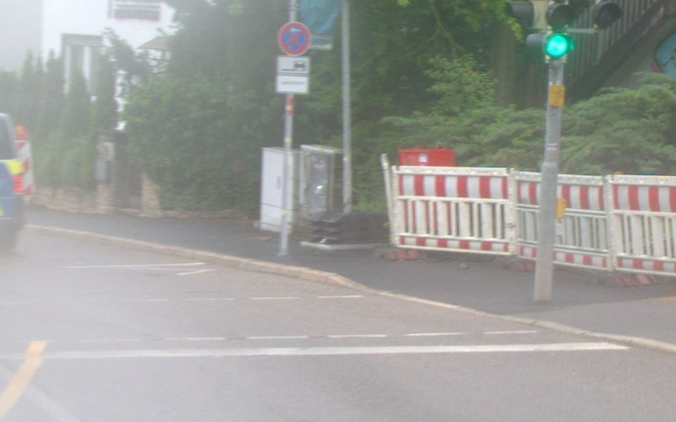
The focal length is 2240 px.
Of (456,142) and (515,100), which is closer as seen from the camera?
(456,142)

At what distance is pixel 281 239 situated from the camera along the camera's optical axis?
30.7 meters

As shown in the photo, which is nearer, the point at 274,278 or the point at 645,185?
the point at 645,185

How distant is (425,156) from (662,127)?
10.0ft

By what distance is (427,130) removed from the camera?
99.3ft

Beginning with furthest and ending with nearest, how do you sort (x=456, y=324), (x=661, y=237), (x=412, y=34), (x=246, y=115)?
1. (x=246, y=115)
2. (x=412, y=34)
3. (x=661, y=237)
4. (x=456, y=324)

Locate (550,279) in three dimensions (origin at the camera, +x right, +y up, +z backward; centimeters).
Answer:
(202, -65, -2136)

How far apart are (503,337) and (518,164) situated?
8.40 metres

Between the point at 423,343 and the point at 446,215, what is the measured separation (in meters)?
8.76

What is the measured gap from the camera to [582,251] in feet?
79.5

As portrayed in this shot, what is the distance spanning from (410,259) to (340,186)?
4795 mm

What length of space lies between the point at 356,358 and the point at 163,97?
20475 millimetres

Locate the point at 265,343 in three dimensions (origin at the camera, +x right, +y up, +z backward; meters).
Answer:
(-0.57, -1.04, -17.68)

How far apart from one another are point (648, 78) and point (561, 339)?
11245 mm

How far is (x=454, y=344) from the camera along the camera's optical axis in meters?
18.0

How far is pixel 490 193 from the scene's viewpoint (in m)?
25.9

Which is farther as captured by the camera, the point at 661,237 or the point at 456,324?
the point at 661,237

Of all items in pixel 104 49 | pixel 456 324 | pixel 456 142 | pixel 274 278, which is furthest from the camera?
pixel 104 49

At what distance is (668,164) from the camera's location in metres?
26.0

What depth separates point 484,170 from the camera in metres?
25.9

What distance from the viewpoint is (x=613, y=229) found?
929 inches

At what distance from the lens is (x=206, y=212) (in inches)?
1445

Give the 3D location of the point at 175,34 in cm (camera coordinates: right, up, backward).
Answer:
(-317, 342, -4357)
